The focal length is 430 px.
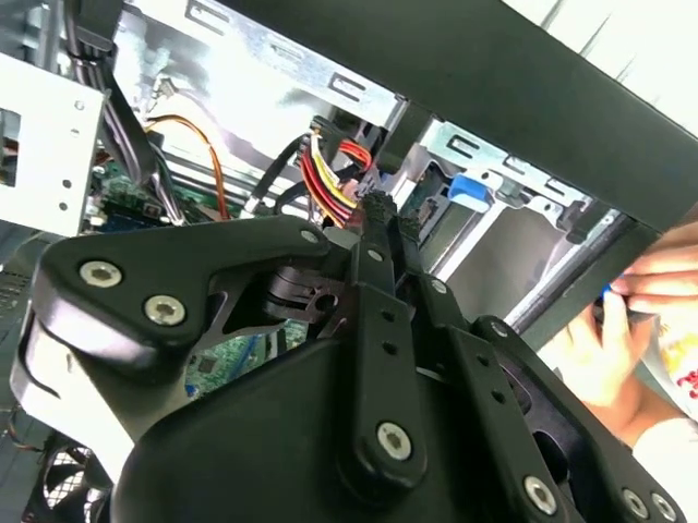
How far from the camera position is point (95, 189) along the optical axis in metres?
0.30

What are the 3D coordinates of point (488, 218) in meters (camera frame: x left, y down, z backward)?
(-0.063, -0.018, -0.194)

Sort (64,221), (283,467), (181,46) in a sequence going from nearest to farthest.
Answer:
(283,467)
(64,221)
(181,46)

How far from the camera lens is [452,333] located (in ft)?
0.33

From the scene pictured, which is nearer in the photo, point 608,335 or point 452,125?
point 452,125

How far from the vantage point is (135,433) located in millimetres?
62

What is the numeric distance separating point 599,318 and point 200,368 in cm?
40.0

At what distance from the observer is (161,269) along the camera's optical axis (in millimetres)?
78

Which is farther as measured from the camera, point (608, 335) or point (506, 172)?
point (608, 335)

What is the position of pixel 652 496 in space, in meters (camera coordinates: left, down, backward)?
(-0.059, 0.045, -0.082)

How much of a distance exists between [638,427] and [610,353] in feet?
0.99

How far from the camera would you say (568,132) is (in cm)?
15.3

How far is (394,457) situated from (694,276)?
1.357ft

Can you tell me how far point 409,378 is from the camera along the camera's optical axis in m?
0.08

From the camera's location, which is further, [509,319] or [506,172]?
[509,319]

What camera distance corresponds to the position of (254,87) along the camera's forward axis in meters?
0.30

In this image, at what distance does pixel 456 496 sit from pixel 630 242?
0.541 feet

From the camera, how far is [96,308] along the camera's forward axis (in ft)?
0.21

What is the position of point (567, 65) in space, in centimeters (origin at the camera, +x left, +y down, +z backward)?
(-7.2, -6.3, -13.9)

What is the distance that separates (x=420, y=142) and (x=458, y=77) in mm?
25

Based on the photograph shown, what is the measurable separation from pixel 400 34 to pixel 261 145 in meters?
0.21

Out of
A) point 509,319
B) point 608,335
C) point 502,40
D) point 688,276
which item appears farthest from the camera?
point 608,335

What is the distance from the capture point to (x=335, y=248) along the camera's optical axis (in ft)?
0.38
